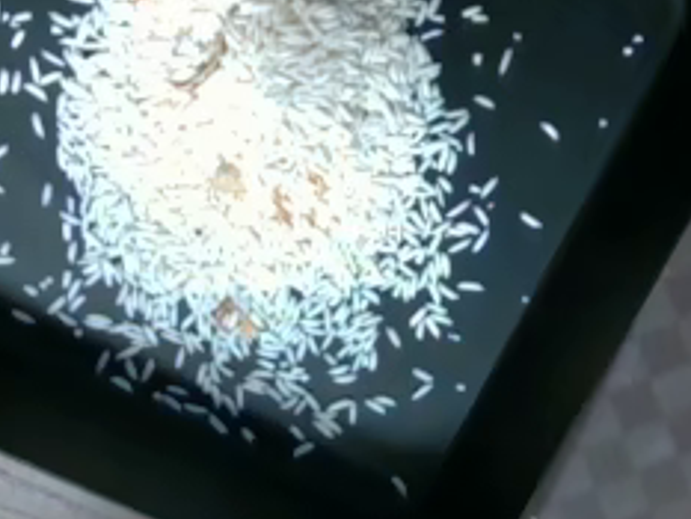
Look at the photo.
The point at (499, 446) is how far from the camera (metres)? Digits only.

0.26

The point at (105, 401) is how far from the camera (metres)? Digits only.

0.26

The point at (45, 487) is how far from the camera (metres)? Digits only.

0.27

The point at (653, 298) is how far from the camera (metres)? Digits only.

0.26

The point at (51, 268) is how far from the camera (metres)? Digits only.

0.25

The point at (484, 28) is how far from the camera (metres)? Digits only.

0.25

